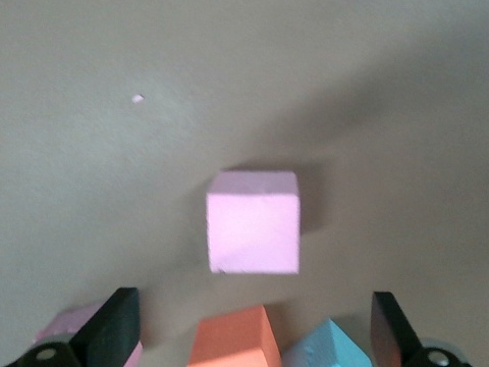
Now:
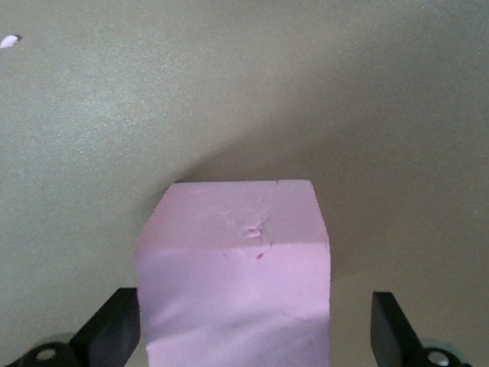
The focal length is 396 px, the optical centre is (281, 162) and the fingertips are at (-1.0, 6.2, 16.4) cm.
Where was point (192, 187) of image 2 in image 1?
[230, 173]
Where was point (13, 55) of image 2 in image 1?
[138, 105]
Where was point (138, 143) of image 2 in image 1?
[200, 151]
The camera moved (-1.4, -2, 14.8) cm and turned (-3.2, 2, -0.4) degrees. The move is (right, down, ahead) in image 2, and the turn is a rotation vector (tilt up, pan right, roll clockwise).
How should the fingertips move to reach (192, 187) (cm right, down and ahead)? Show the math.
In image 1: (230, 173)
Lens distortion: small
Corrected for the turn = (230, 173) rotated by (3.2, -2, 0.4) degrees = (216, 150)
Disparity in y = 150 − 187 = -37 px
Pixels from centre = 150 − 162 = -12 px
Depth = (focal length × move down − pixels from centre × move ahead) ÷ disparity = (396 × (-2) − (-12) × 14.8) ÷ (-37) = (-792 − (-177.6)) ÷ (-37) = -614.4 ÷ (-37) = 16.6 cm
Right of the camera = (x − centre x) × depth ÷ focal length = (192 − 281) × 16.6 ÷ 396 = -3.7 cm
Down from the camera = (y − centre y) × depth ÷ focal length = (187 − 162) × 16.6 ÷ 396 = 1.0 cm
From the fingertips = (right, down, depth) − fingertips = (-3.7, 1.0, 16.6) − (-1.0, 6.2, 16.4) = (-2.7, -5.2, 0.2) cm
Is that point where the fingertips would close? no
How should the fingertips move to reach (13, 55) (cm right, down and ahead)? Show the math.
In image 1: (138, 105)
Lens distortion: small
Corrected for the turn = (138, 105) rotated by (3.2, -2, 0.4) degrees = (121, 80)
Disparity in x = 121 − 13 = 108 px
Pixels from centre = 121 − 281 = -160 px
Depth = (focal length × move right − pixels from centre × move ahead) ÷ disparity = (396 × (-1.4) − (-160) × 14.8) ÷ 108 = (-554.4 − (-2368)) ÷ 108 = 1813.6 ÷ 108 = 16.8 cm
Right of the camera ≈ -11.5 cm
Down from the camera ≈ -4.6 cm
From the fingertips = (right, down, depth) − fingertips = (-11.5, -4.6, 16.8) − (-1.0, 6.2, 16.4) = (-10.5, -10.8, 0.4) cm
Is that point where the fingertips would close? no
